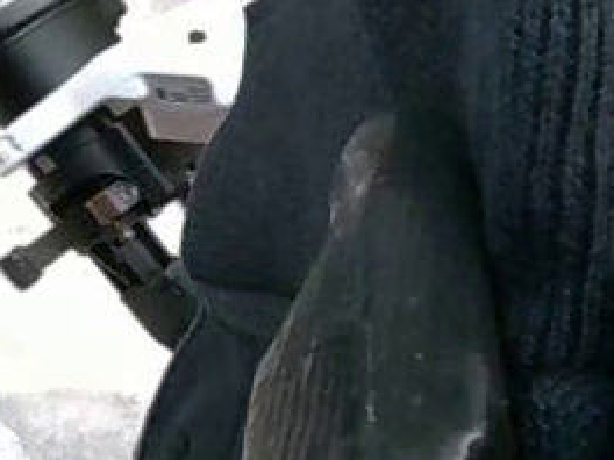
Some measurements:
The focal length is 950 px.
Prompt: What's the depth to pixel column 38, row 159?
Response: 301 mm

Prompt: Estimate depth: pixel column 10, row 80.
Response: 313 mm

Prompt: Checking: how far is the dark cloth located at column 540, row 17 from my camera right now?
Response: 59 mm

